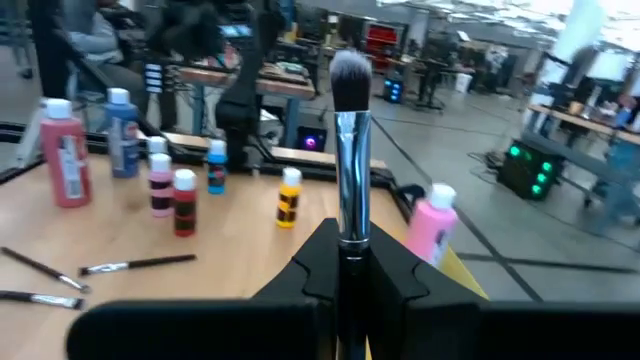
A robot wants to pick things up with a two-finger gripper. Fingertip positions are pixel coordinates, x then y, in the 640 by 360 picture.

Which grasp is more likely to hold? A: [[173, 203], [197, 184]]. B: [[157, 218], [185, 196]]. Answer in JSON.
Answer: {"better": "A", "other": "finger_hits_object"}

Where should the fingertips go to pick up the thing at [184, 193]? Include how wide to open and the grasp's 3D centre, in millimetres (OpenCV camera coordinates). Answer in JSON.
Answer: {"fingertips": [[166, 193], [202, 193]], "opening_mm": 49, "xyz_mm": [-194, 23, 470]}

